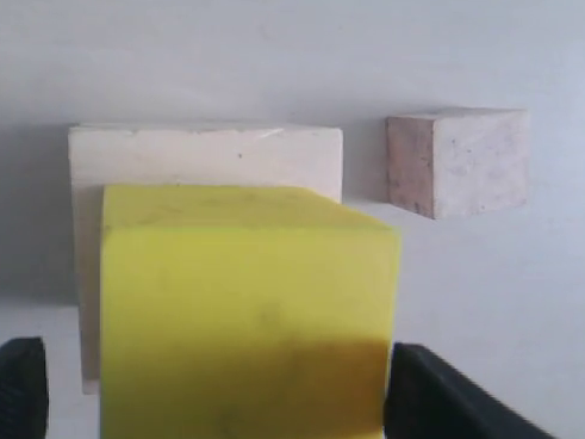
EE vertical move in image to aim at the large cube at [248, 298] - up
side shift to align with the large cube at [248, 298] - right by 0.4 cm
